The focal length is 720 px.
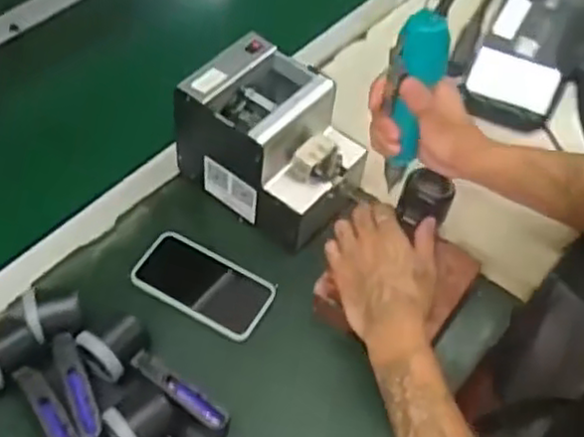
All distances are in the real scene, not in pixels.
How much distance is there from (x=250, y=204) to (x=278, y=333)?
14.6 centimetres

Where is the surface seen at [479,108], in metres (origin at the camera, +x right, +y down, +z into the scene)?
(0.096, -0.056, 0.369)

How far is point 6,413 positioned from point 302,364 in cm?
28.7

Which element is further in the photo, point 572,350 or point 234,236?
point 572,350

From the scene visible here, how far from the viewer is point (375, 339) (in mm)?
684

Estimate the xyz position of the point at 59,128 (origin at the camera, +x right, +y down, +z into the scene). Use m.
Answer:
(-0.405, -0.156, 1.255)

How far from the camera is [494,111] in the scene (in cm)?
36.8

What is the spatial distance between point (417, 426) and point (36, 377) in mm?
350

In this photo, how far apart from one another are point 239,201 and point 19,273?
24.9cm

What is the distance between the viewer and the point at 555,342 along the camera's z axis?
0.93 metres

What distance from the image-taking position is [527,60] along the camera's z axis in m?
0.38

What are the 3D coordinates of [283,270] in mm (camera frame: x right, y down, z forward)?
(-10, 58, 798)

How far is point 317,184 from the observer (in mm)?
773

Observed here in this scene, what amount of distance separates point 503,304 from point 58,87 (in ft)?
2.74

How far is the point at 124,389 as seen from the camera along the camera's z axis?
0.69m

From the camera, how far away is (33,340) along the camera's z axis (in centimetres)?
67.9

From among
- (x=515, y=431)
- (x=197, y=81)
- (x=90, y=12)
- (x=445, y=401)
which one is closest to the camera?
(x=445, y=401)

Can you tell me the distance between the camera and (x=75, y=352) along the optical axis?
2.254 ft

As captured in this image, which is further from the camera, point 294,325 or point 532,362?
point 532,362

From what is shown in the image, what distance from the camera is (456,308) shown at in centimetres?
74.6

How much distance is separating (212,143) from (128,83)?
67.3 cm

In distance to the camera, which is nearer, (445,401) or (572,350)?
(445,401)

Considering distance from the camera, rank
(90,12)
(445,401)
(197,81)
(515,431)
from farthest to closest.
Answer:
(90,12)
(515,431)
(197,81)
(445,401)
